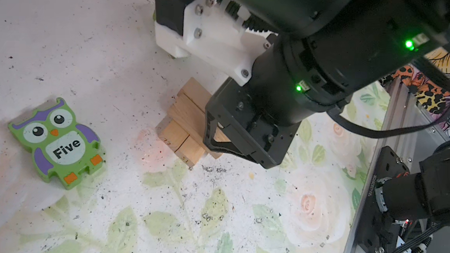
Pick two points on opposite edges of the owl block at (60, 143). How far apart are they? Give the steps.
Actual size ≈ 6.8 cm
Edges: (38, 109), (82, 177)
Apparent size = sqrt((82 - 38)^2 + (177 - 109)^2) = 81 px
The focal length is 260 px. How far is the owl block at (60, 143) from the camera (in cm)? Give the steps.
Depth = focal length * actual size / apparent size = 260 * 6.8 / 81 = 21.8 cm
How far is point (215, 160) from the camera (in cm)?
31.9
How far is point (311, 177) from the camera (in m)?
0.383
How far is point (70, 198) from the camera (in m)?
0.238
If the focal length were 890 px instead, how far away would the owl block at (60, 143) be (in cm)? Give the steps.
Depth = focal length * actual size / apparent size = 890 * 6.8 / 81 = 74.7 cm
